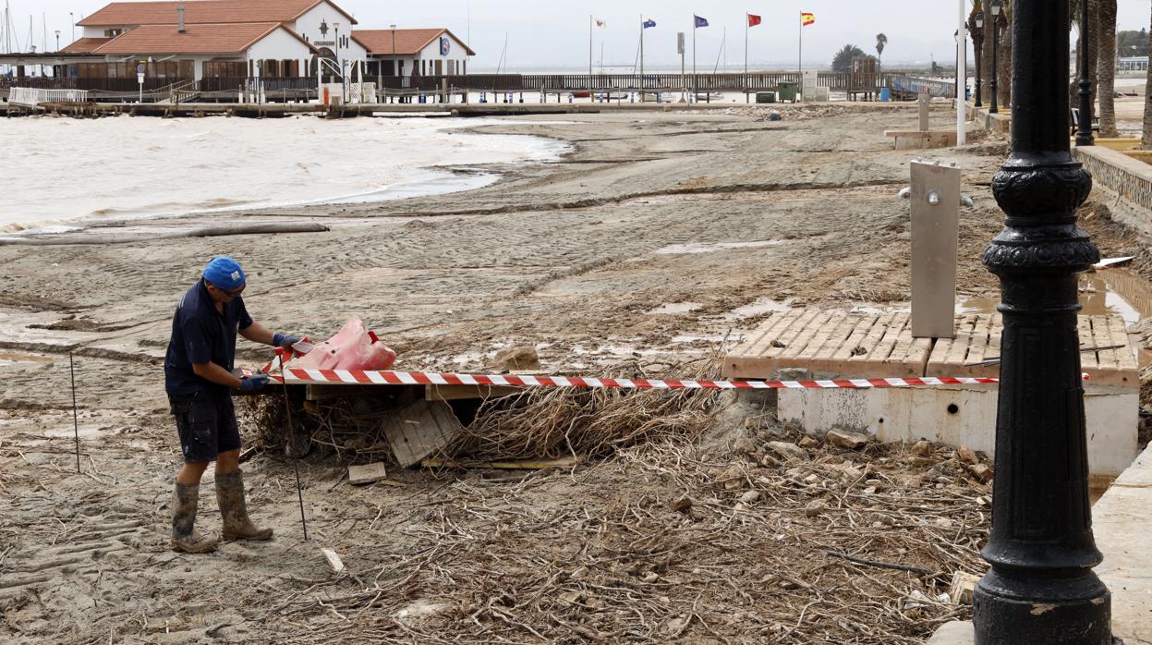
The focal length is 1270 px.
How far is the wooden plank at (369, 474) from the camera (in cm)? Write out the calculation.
Edges: (347, 477), (386, 472)
Real span ≈ 22.9 cm
Apparent span = sqrt((386 - 347)^2 + (477 - 472)^2) = 39 px
Depth = focal length * real span / apparent span = 1270 * 22.9 / 39 = 745.7 cm
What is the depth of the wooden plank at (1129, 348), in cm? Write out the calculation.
Edges: (1118, 318), (1112, 384)
Real span ≈ 36.0 cm
Apparent span = sqrt((1118 - 1112)^2 + (384 - 318)^2) = 66 px
Depth = focal length * real span / apparent span = 1270 * 36.0 / 66 = 692.7 cm
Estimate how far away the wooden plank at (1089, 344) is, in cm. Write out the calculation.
Edges: (1084, 315), (1086, 372)
Real span ≈ 33.0 cm
Apparent span = sqrt((1086 - 1084)^2 + (372 - 315)^2) = 57 px
Depth = focal length * real span / apparent span = 1270 * 33.0 / 57 = 735.3 cm
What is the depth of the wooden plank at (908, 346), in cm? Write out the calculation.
Edges: (904, 314), (904, 376)
Real span ≈ 35.4 cm
Apparent span = 376 - 314 = 62 px
Depth = focal length * real span / apparent span = 1270 * 35.4 / 62 = 725.1 cm
